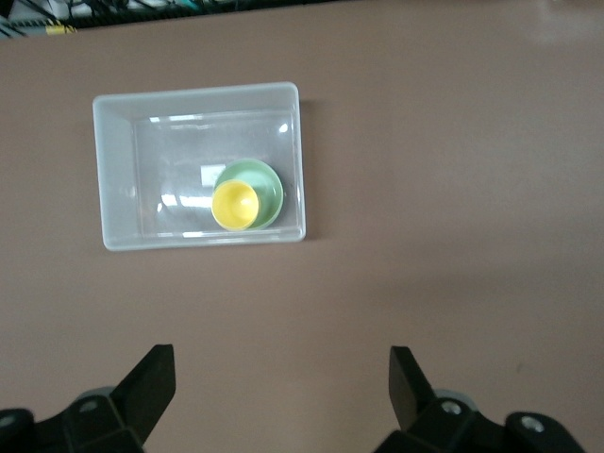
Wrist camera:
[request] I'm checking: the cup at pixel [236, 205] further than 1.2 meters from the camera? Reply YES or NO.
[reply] NO
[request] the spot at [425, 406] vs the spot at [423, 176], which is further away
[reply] the spot at [423, 176]
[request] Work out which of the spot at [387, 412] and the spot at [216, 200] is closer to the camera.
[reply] the spot at [216, 200]
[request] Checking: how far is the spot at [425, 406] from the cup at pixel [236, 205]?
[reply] ~0.506 meters
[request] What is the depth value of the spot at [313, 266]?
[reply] ~0.660 meters
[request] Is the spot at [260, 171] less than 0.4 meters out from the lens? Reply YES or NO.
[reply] NO
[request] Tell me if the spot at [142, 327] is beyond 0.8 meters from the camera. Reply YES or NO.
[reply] NO
